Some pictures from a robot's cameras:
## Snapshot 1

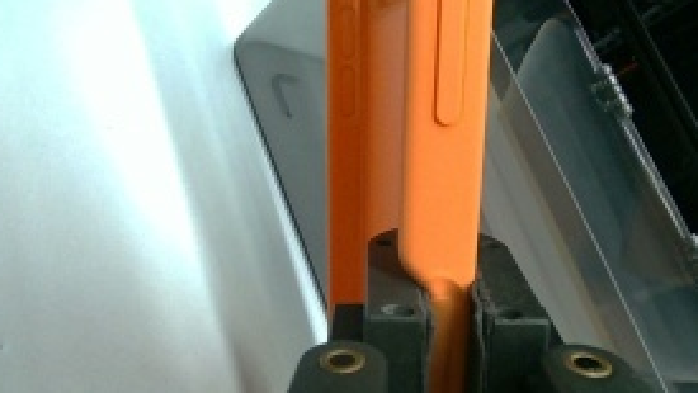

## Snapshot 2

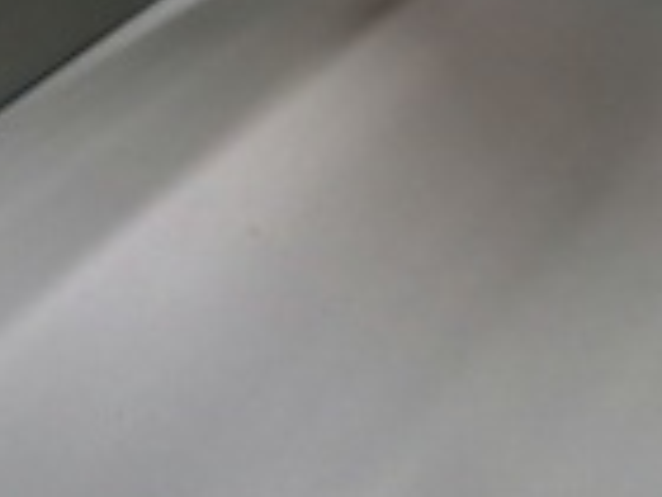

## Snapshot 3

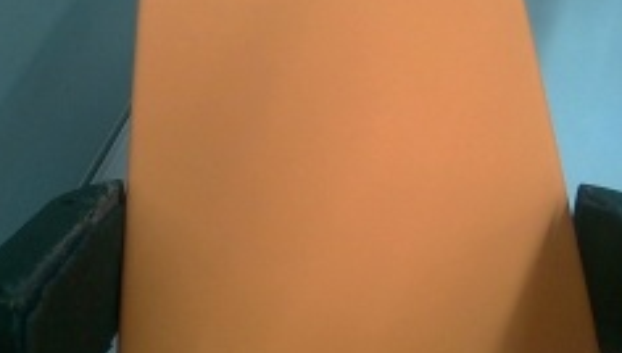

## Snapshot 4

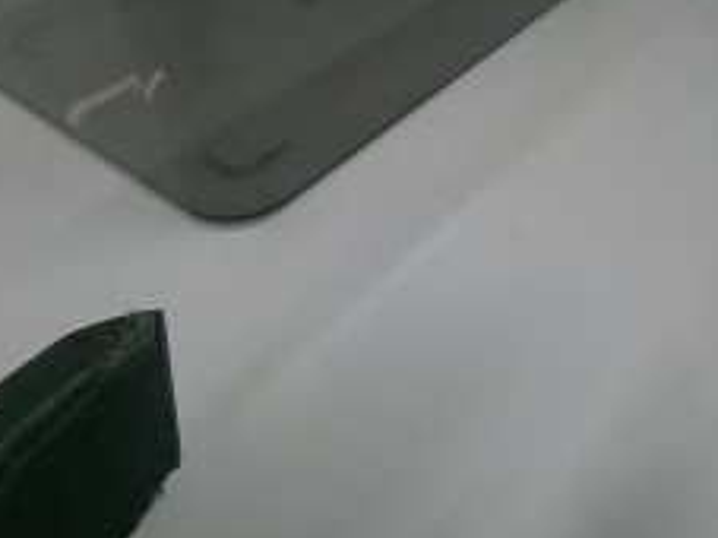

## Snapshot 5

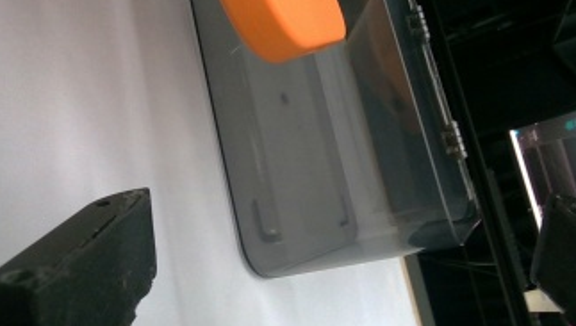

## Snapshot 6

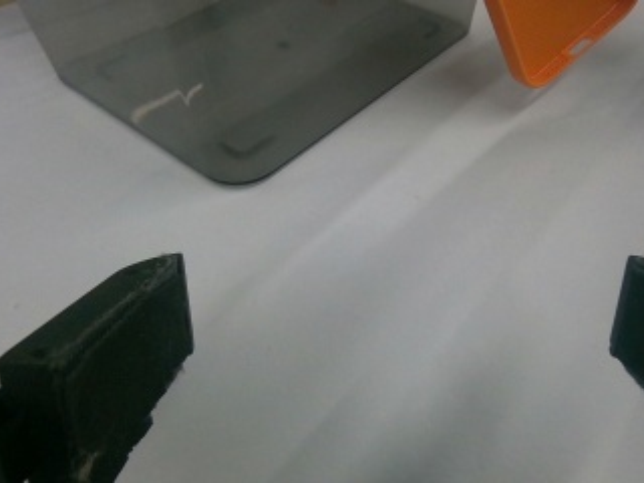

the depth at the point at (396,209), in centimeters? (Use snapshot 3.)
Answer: Approximately 8.6 cm.
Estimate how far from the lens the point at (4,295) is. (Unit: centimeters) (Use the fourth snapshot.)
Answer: Approximately 19.7 cm.
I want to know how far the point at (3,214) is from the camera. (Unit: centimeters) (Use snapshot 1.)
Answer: Approximately 13.9 cm.
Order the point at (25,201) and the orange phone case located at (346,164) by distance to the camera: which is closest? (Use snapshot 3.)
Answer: The orange phone case located at (346,164).
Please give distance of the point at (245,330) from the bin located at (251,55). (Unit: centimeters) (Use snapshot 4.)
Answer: Approximately 8.5 cm.
